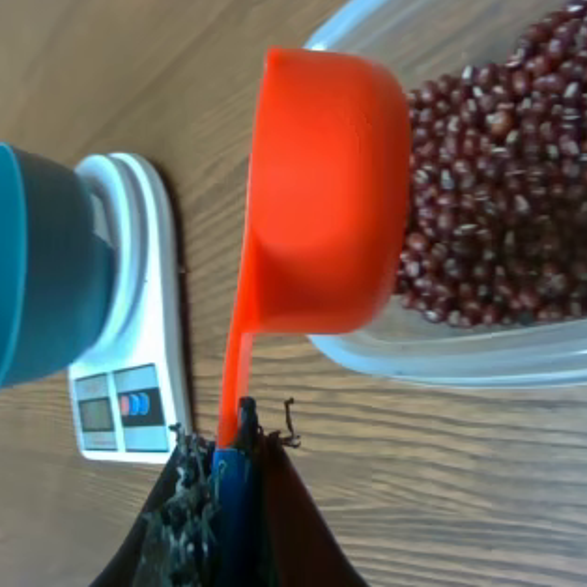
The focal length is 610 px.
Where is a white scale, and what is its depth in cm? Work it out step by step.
Position in the image: (129, 399)
Opposite edges: (108, 156), (135, 460)
Apparent size = sqrt((135 - 108)**2 + (460 - 156)**2) = 305 px
Real size ~ 20.7 cm
Distance from the camera = focal length * real size / apparent size = 610 * 20.7 / 305 = 41.4 cm
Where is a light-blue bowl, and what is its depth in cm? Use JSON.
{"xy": [38, 262], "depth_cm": 34.5}
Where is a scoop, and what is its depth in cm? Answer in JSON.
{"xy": [329, 159], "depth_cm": 11.0}
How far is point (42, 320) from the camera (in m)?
0.353
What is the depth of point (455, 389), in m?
0.232
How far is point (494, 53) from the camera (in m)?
0.199
